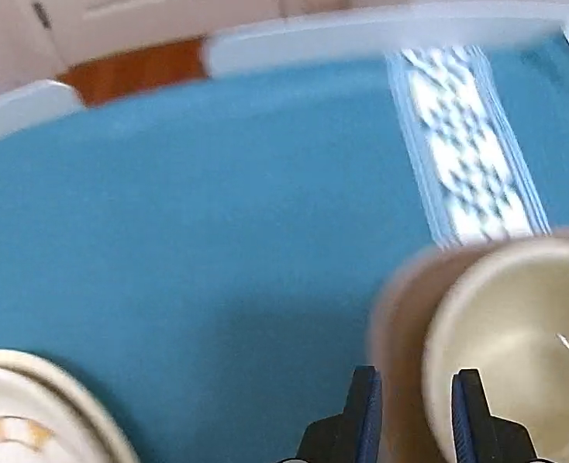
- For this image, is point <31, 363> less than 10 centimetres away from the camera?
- no
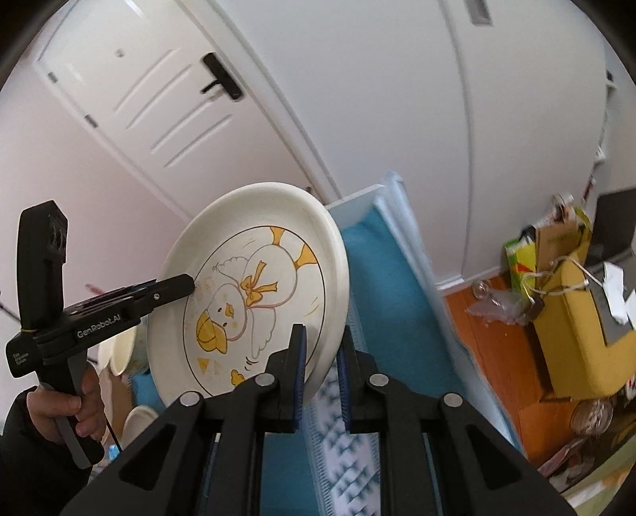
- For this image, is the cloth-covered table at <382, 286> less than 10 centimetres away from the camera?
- no
